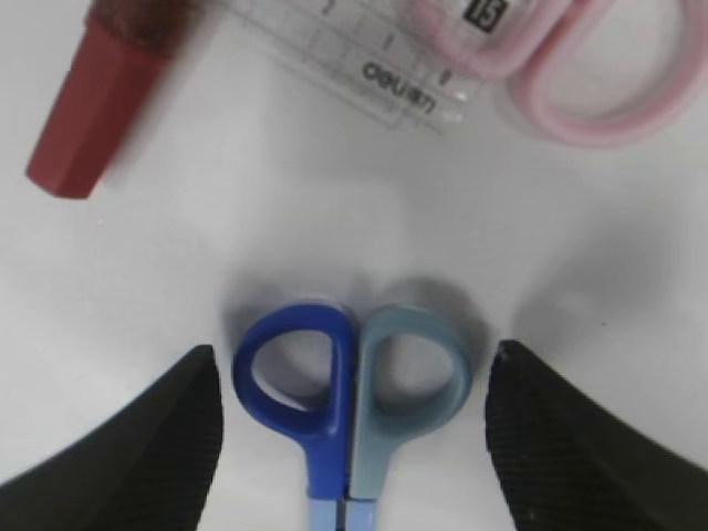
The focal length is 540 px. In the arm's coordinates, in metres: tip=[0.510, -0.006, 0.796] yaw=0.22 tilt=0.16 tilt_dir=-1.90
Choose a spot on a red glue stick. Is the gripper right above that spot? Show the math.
Red glue stick: at (103, 96)
Spot straight below the gripper: (351, 358)
Offset right in the image ≈ -0.040 m
Offset up in the image ≈ 0.058 m
Image right, in the arm's axes = (cos(yaw), sin(yaw)) = (cos(0.22), sin(0.22)) = (0.976, 0.218)
Image up, in the arm's axes = (-sin(yaw), cos(yaw)) = (-0.218, 0.976)
Move = offset right × image right + offset up × image up = -0.040 × (0.976, 0.218) + 0.058 × (-0.218, 0.976) = (-0.052, 0.048) m
New position = tip + move = (0.510, -0.006) + (-0.052, 0.048) = (0.458, 0.042) m
Distance to move = √((-0.052)² + 0.048²) = 0.071 m
Lined up (within 0.02 m)? 0.071 ≥ 0.02, so no
